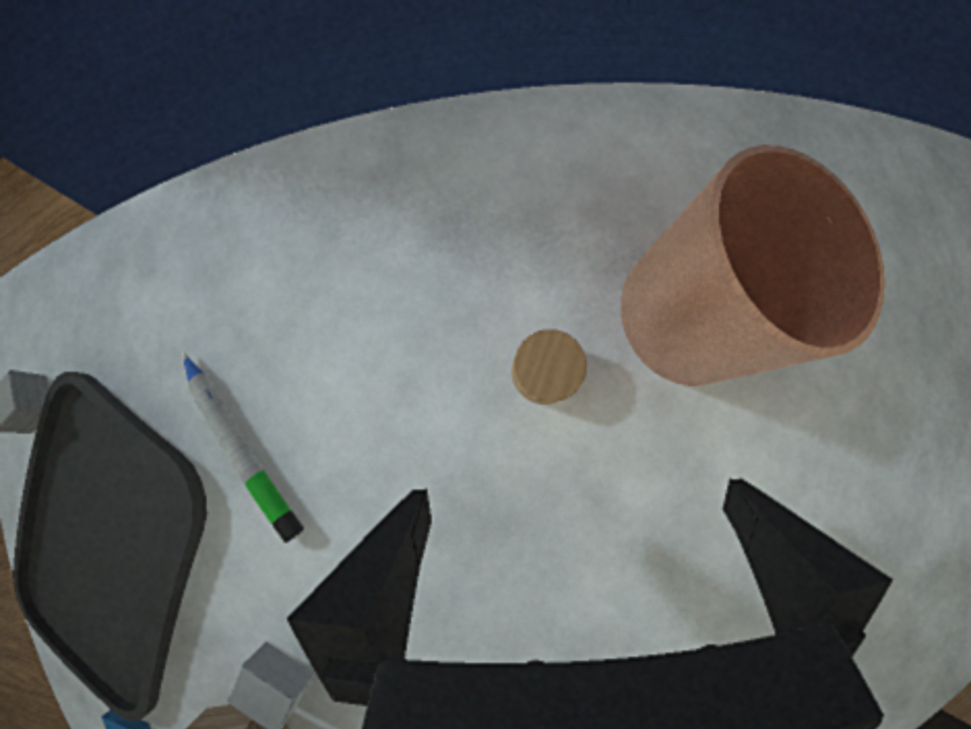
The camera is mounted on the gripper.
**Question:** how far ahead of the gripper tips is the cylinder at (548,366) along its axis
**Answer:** 8 cm

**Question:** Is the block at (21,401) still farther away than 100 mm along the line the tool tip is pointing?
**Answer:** No

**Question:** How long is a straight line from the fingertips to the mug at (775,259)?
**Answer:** 16 cm

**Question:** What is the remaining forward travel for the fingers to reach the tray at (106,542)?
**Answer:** 3 cm

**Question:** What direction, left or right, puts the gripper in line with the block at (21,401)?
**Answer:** Left

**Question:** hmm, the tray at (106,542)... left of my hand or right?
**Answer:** Left

